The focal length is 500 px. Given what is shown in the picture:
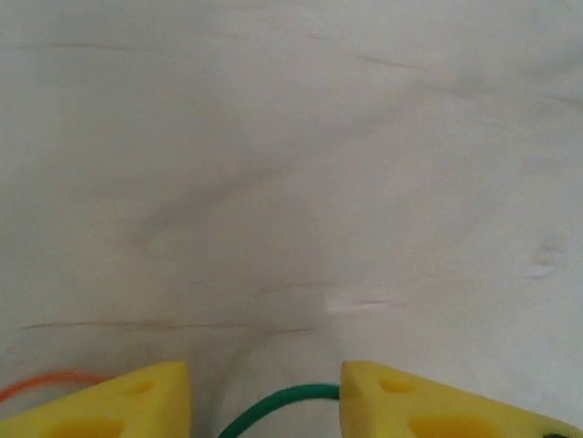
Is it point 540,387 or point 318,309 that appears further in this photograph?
point 540,387

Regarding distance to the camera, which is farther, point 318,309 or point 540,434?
point 318,309

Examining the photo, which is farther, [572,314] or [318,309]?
[572,314]

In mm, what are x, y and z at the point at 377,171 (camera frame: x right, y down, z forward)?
(17, -10, 100)

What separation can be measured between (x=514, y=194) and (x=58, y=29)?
97mm

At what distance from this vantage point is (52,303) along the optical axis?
0.09m

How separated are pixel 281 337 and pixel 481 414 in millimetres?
44

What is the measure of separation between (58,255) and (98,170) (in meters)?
0.02

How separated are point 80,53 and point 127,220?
0.03 m

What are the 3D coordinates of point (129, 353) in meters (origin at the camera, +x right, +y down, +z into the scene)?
(-0.031, 0.026, 0.096)

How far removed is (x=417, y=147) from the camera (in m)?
0.10

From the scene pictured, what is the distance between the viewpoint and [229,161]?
91 millimetres

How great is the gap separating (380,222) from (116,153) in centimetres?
5.4

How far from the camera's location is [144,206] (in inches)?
3.47

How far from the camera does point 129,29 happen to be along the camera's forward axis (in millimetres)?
79

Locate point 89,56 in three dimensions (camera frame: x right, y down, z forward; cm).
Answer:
(-3.3, -2.7, 7.8)

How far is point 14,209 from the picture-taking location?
8.1cm

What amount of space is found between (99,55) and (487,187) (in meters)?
0.08

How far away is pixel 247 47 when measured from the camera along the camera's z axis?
0.281 feet

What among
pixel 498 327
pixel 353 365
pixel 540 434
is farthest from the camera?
pixel 498 327

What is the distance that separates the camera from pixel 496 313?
0.12m

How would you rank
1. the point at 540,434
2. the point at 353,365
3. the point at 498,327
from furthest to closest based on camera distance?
the point at 498,327 → the point at 353,365 → the point at 540,434

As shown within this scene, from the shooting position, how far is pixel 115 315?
93mm
